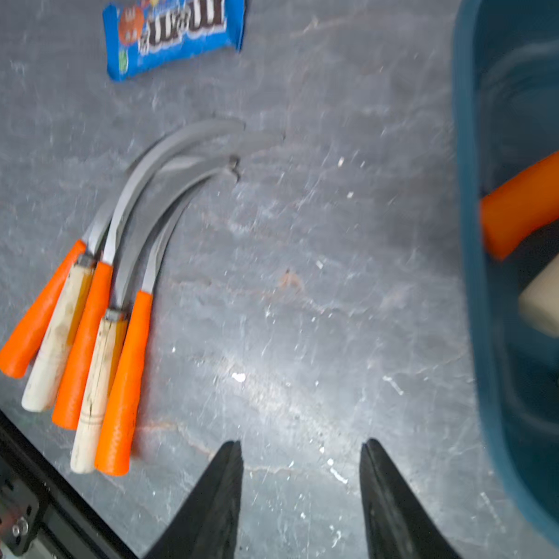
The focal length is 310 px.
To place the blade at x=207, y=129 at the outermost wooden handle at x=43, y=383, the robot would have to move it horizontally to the left in the image.
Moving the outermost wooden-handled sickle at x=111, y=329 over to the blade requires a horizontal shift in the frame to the right.
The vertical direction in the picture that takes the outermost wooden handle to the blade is up.
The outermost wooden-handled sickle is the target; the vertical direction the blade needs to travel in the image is down.
